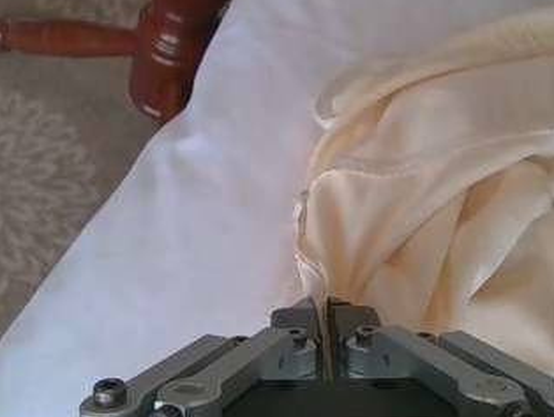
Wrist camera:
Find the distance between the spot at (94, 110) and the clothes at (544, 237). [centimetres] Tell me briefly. Looks like 87.5 cm.
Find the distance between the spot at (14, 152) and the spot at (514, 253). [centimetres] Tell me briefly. Looks like 85.4 cm.
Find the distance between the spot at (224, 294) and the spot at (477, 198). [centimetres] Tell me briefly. Looks like 10.7 cm.
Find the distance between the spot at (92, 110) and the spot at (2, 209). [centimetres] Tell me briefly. Looks like 20.7 cm.
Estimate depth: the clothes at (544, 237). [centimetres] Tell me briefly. Somewhere near 28.5 cm.
